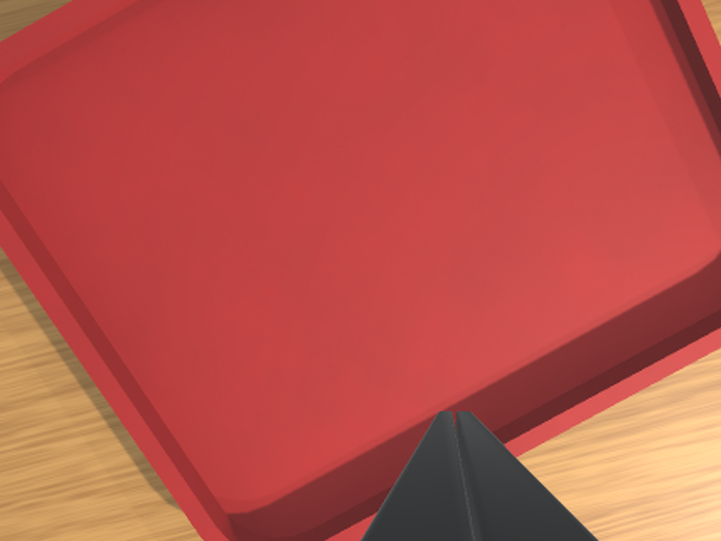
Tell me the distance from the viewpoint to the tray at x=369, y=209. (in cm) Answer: 30.9 centimetres
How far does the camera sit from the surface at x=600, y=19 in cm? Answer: 29.4 centimetres
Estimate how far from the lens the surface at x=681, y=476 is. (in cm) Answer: 33.9 centimetres
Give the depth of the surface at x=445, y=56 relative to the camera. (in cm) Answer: 29.6 centimetres
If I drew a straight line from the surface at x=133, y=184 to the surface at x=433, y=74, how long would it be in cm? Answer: 11.8 centimetres
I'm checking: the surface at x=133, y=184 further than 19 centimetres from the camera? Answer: Yes
